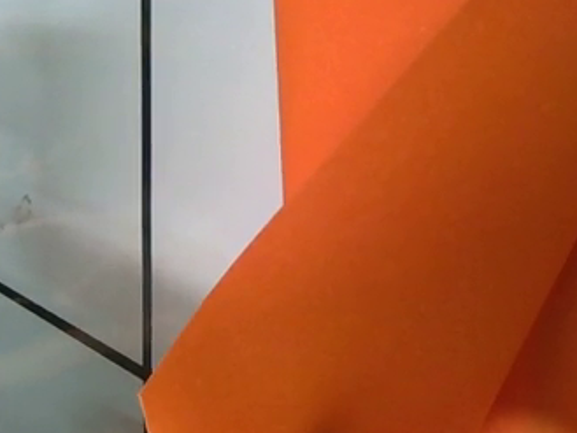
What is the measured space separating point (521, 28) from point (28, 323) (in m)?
0.19

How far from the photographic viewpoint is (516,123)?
0.08 metres

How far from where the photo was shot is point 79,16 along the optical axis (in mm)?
174

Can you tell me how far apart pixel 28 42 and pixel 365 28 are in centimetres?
12.1

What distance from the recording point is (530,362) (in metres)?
0.10

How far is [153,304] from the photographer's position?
0.17 meters

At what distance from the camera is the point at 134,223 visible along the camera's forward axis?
0.17 m

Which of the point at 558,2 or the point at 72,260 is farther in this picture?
the point at 72,260

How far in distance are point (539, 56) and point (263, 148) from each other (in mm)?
66

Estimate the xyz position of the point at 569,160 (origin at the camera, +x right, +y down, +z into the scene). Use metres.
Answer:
(0.033, -0.007, 0.081)

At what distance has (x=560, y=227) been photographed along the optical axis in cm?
8.4

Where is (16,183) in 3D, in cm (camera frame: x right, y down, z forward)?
(-8.2, -1.0, 21.3)

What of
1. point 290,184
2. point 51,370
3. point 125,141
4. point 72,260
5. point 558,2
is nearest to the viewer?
point 558,2

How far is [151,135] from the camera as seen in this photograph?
0.524ft

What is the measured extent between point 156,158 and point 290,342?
0.272 feet

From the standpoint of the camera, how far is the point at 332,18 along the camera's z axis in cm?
11.4

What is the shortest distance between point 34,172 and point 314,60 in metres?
0.12

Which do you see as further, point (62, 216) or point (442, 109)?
point (62, 216)

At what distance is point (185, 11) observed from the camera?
0.15 m

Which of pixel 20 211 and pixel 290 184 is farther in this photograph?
pixel 20 211

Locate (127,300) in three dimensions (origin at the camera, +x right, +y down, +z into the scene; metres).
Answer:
(-0.041, 0.021, 0.177)

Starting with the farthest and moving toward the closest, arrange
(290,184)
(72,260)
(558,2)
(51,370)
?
(51,370) → (72,260) → (290,184) → (558,2)
